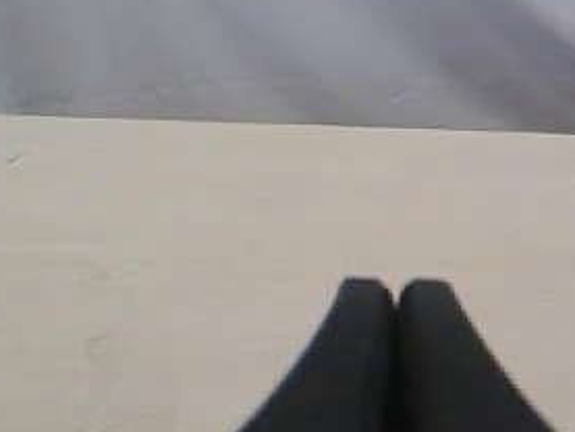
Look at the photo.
Can you tell how much farther the camera is from pixel (279,289) than from pixel (484,364) (cm)?
44.5
is pixel (322,75) more distant from the lens than pixel (90,223)
Yes or no?
Yes
Say the depth of pixel (138,9). [cm]
121.5
what is distance of pixel (104,11) to the camera
[cm]
122.7
